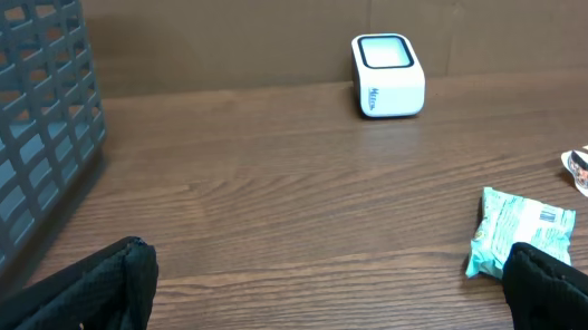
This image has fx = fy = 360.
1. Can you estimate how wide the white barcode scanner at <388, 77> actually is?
3.7 in
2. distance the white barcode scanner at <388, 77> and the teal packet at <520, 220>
9.8 in
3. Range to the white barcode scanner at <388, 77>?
19.2 in
